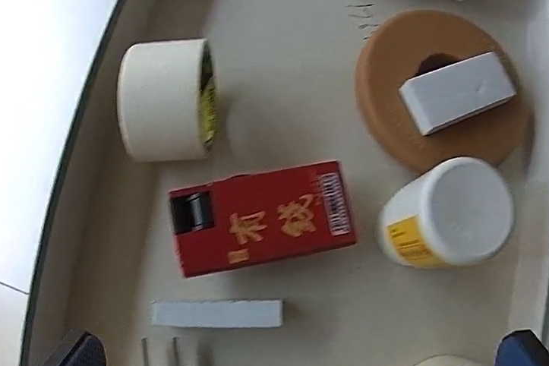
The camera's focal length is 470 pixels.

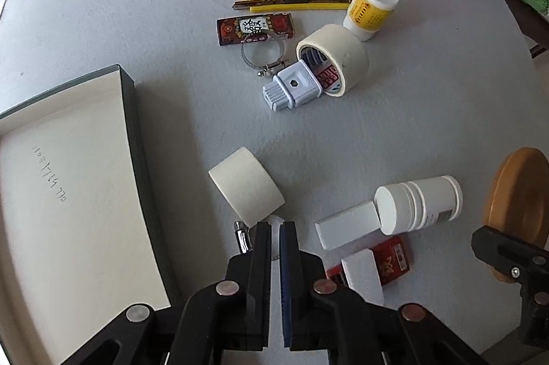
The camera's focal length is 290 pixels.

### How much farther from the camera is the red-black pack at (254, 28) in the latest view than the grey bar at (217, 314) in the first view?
6.1 centimetres

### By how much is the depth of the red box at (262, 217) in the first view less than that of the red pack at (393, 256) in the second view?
4.2 centimetres

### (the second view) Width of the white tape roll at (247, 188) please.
3.0 centimetres

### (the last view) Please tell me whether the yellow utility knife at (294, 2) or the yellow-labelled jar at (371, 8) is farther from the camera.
the yellow utility knife

